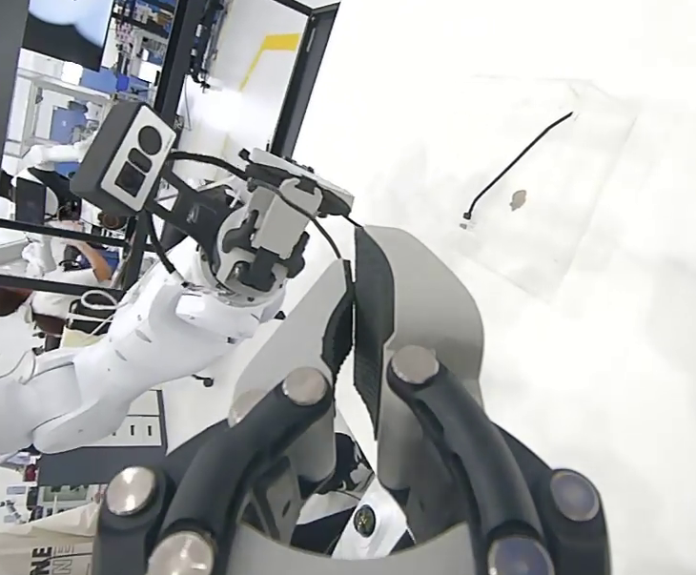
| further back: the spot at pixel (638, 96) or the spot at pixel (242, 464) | The spot at pixel (638, 96). |
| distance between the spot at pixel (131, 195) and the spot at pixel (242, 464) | 245 mm. |
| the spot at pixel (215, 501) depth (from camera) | 71 mm. |
